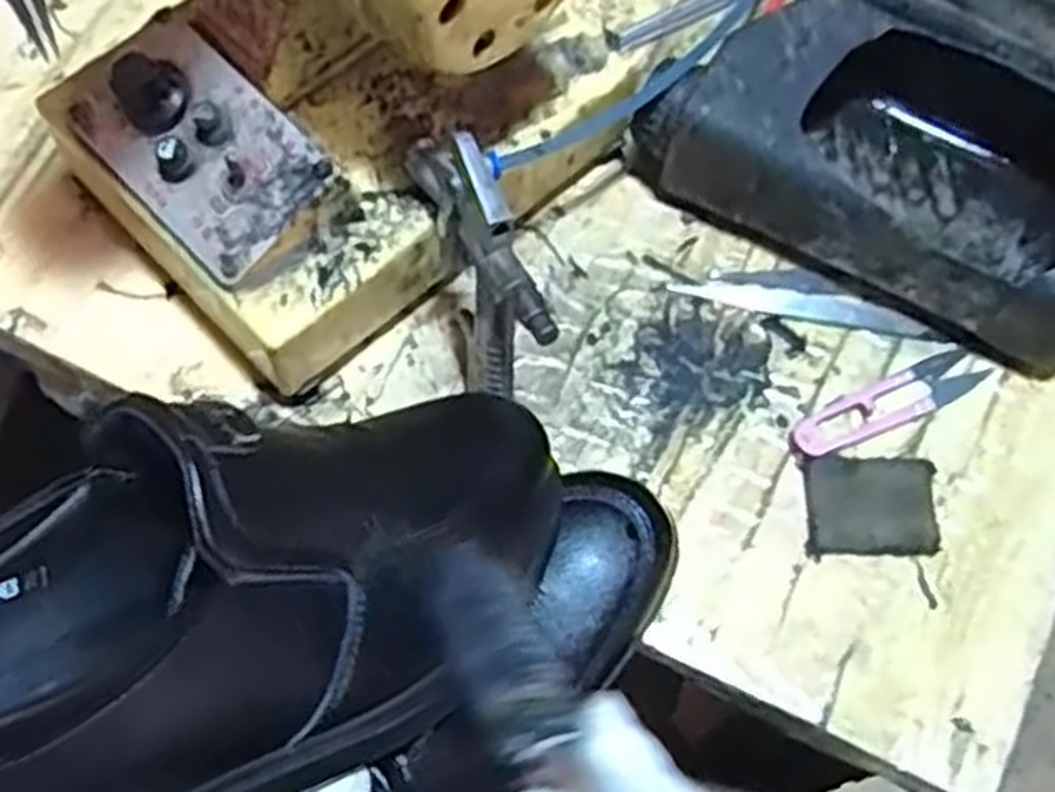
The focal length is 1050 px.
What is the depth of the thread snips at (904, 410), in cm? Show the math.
Edge pixels: (792, 451), (989, 362)
Actual span ≈ 9.7 cm
Span in the image = √((989 - 792)² + (451 - 362)²) = 216 px
Depth = focal length · actual span / span in the image = 1050 · 9.7 / 216 = 47.2 cm
